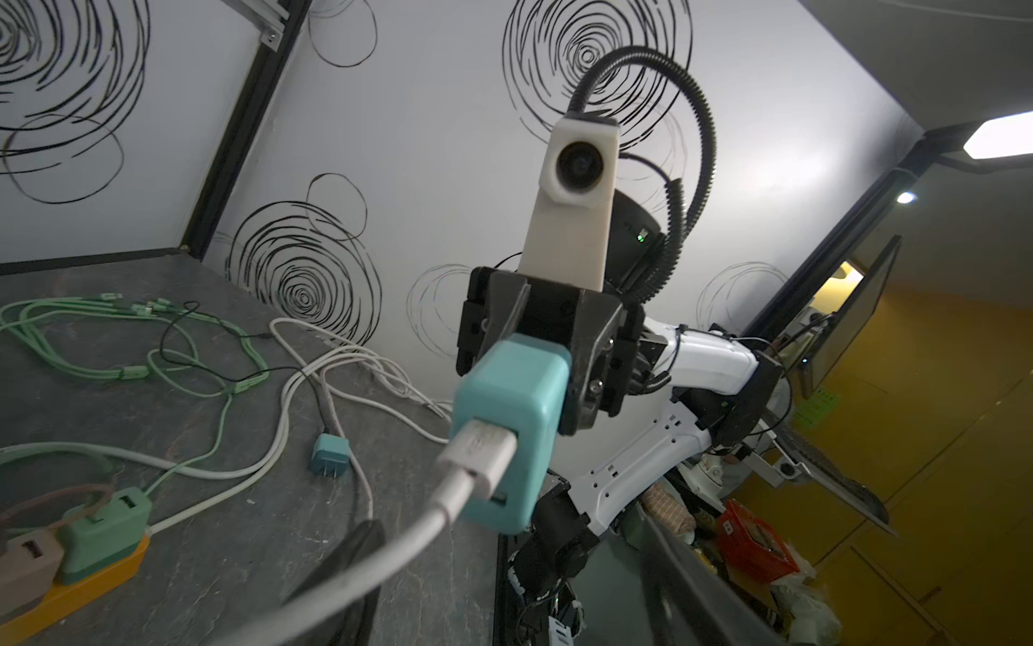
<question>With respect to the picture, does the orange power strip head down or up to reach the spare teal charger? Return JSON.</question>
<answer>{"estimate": "up"}</answer>
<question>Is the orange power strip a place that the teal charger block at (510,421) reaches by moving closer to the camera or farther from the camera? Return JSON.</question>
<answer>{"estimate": "farther"}</answer>
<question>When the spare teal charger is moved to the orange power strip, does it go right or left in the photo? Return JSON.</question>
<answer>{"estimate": "left"}</answer>
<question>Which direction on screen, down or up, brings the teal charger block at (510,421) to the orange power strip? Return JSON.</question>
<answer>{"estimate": "down"}</answer>
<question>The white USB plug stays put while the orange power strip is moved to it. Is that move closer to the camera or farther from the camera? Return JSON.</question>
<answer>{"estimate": "closer"}</answer>
